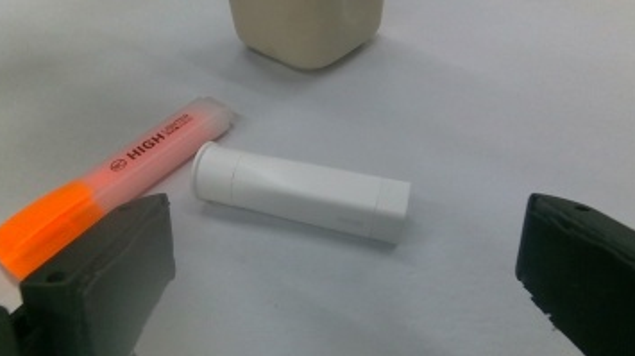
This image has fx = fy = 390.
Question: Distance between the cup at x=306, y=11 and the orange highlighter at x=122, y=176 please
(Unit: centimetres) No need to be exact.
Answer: 13 centimetres

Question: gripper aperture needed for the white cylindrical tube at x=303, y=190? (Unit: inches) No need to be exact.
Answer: 1 inch

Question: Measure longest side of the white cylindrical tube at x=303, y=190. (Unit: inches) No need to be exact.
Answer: 3 inches

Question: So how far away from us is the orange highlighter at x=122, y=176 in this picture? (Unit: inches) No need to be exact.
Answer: 7 inches

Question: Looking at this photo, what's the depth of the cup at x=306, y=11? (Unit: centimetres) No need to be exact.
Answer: 21 centimetres

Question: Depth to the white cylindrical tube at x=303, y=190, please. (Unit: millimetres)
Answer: 152 millimetres

